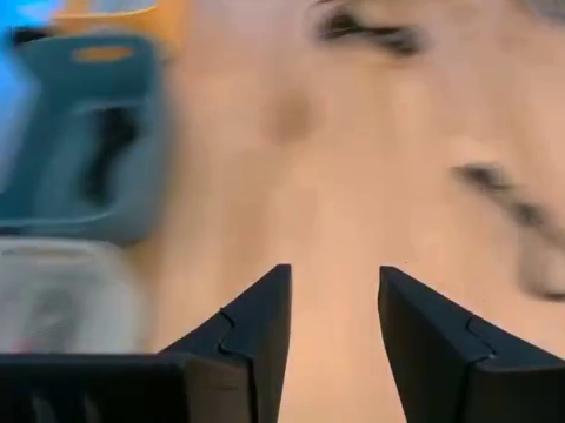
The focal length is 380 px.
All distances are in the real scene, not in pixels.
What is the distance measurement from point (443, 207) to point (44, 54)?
420mm

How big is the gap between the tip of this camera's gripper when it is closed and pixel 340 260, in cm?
23.7

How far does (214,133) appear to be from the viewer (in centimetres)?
41.6

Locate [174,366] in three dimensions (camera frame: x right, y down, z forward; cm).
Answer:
(-1.0, 1.5, 3.6)

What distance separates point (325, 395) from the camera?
0.292 m

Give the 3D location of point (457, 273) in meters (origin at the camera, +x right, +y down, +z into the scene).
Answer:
(0.154, 0.055, 0.328)

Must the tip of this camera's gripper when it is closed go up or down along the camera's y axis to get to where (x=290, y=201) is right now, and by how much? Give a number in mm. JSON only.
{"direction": "up", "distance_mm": 30}

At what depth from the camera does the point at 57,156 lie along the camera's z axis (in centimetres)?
40.3

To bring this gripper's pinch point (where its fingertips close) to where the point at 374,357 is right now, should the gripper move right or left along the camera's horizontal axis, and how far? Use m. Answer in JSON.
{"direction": "right", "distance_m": 0.060}

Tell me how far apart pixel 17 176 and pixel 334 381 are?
33.6cm

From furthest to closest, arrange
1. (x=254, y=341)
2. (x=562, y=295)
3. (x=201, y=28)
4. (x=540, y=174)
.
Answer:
1. (x=201, y=28)
2. (x=540, y=174)
3. (x=562, y=295)
4. (x=254, y=341)

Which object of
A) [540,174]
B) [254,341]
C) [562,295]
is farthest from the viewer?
[540,174]

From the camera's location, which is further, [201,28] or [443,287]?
[201,28]

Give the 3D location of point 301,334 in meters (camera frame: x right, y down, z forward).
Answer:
(0.016, 0.102, 0.314)

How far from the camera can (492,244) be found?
0.338 meters

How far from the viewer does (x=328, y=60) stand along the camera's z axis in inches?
17.96

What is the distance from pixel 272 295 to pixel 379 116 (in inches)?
14.47

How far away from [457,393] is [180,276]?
30.9 cm

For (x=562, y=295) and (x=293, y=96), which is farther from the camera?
(x=293, y=96)

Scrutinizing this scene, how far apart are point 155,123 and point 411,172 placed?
0.248 m

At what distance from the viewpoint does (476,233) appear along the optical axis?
1.128ft

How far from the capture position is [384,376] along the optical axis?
295mm

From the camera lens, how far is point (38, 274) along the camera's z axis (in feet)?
1.054

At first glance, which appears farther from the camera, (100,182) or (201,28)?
(201,28)

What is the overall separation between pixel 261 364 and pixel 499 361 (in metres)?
0.038

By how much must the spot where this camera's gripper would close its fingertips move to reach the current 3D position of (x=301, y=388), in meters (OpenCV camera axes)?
(0.001, 0.118, 0.186)

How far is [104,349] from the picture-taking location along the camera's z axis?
314mm
